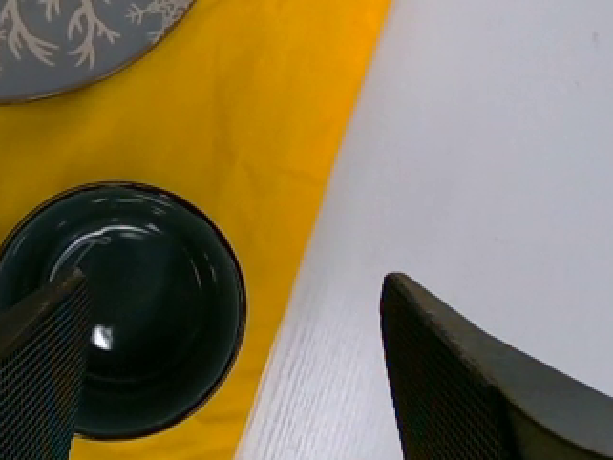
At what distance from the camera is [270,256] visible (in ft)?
1.155

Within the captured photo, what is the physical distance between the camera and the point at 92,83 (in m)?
0.320

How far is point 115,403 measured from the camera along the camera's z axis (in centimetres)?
27.3

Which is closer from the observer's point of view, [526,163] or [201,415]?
[201,415]

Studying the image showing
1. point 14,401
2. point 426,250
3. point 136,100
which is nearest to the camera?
point 14,401

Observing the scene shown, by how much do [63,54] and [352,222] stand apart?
0.508ft

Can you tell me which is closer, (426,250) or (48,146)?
(48,146)

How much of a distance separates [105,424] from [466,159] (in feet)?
0.717

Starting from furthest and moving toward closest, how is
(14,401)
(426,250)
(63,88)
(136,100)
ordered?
(426,250) > (136,100) > (63,88) > (14,401)

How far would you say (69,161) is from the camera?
0.332 meters

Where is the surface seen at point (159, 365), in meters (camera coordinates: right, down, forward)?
(-0.063, 0.058, 0.317)

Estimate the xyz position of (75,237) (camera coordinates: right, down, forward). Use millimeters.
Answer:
(-95, 3, 301)

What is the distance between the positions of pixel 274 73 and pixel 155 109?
59 mm

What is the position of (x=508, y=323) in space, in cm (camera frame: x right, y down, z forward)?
(9.9, 4.6, 38.0)

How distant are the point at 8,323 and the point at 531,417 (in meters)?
0.076

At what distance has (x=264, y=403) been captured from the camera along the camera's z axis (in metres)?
0.351

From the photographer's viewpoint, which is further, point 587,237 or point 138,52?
point 587,237

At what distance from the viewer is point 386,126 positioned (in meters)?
0.368

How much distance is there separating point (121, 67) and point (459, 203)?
6.91 inches

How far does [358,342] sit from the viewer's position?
1.189 feet

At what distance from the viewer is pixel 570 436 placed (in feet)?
0.243

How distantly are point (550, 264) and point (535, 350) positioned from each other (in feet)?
0.143

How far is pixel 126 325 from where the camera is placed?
32.3 cm
